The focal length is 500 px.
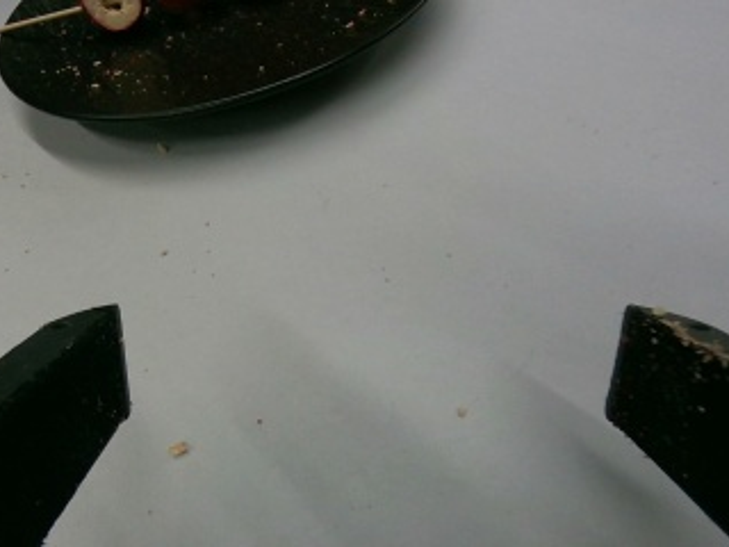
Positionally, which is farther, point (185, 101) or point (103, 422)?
point (185, 101)

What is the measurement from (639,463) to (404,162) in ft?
0.35

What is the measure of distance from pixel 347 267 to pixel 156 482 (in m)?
0.07

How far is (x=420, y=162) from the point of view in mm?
169

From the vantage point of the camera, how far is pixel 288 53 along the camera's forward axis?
0.19 meters

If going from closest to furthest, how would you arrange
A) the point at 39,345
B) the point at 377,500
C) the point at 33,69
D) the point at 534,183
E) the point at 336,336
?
the point at 39,345 < the point at 377,500 < the point at 336,336 < the point at 534,183 < the point at 33,69

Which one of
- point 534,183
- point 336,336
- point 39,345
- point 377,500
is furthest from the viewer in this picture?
point 534,183

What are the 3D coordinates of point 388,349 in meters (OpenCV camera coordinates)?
(0.006, 0.020, 0.129)

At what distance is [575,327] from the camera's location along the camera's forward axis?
129 mm

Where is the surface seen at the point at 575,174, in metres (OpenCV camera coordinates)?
(0.065, -0.031, 0.159)

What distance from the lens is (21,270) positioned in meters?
0.16

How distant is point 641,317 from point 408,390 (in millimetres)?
59

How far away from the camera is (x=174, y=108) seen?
164 millimetres

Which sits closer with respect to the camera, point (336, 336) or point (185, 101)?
point (336, 336)

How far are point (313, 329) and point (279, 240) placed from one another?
0.114 feet

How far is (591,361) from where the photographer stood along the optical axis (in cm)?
12.3

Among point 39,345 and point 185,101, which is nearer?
point 39,345

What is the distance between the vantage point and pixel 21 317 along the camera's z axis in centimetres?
14.6

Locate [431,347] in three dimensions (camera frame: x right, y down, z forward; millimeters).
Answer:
(17, 19, 129)

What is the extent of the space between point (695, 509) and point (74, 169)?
218 millimetres

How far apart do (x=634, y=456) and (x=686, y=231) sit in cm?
6.7

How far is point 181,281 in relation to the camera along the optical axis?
0.490 ft

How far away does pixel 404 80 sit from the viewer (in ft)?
0.65
